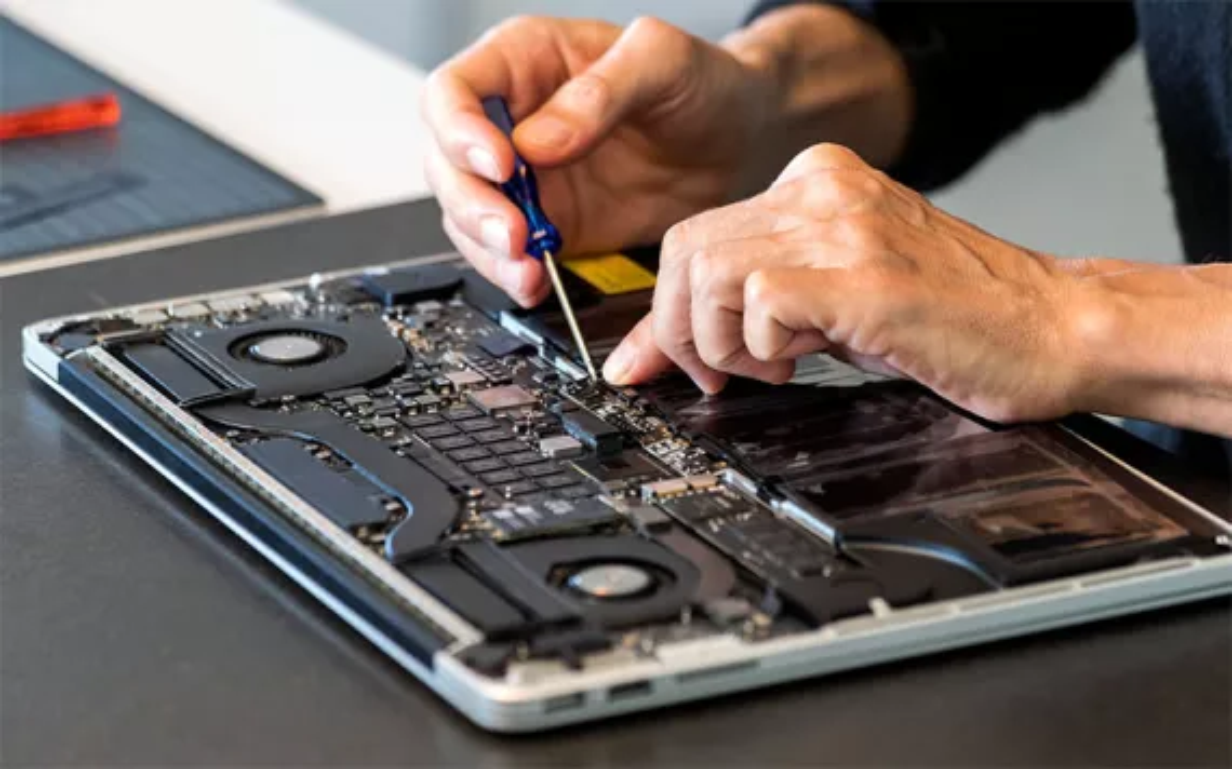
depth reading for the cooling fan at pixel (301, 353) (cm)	91.0
